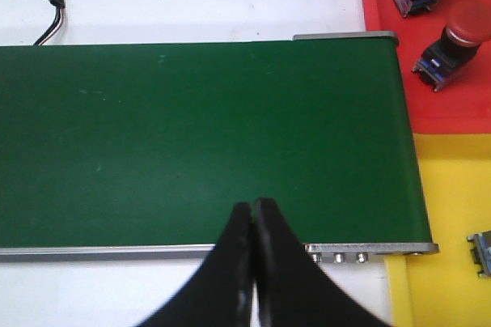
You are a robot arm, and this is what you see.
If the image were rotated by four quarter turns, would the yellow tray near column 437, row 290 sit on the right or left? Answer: Right
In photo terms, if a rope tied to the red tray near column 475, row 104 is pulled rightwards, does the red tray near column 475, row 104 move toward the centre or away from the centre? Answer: Away from the centre
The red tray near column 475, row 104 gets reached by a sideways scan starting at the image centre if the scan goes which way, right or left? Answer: Right
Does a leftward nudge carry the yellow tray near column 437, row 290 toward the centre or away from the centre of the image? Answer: Toward the centre
